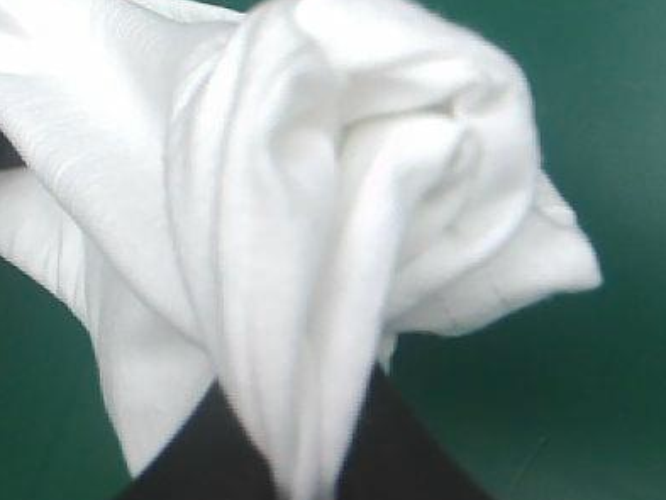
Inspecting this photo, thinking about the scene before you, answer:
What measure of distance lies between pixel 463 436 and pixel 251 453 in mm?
176

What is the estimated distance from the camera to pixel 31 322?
33.9 centimetres

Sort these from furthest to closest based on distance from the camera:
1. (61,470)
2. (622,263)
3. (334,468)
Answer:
(61,470), (622,263), (334,468)

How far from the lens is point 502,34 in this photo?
25.3cm

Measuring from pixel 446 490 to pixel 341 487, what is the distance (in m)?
0.010

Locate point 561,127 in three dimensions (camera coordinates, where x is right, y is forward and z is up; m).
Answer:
(0.066, 0.243, 0.035)

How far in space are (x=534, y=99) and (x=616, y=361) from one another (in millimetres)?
77

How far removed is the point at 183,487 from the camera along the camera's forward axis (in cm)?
7.9

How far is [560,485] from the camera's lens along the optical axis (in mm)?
239

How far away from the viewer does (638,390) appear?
0.231 meters

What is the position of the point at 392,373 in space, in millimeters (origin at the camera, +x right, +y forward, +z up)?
(18, 263, -37)

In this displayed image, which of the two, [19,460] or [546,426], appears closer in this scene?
[546,426]

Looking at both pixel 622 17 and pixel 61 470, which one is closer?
pixel 622 17

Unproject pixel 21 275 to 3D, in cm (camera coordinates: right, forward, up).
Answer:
(-12.8, 34.2, -1.0)

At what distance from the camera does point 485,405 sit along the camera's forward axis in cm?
25.0

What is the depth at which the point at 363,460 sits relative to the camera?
0.085m

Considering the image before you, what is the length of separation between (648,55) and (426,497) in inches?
7.45

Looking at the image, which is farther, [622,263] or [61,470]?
[61,470]

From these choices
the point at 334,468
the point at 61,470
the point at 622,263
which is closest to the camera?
the point at 334,468

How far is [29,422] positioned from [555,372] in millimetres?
206

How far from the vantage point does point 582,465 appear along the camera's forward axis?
23.7cm

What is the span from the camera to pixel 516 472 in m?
0.245

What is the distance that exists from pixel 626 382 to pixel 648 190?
5.1 centimetres
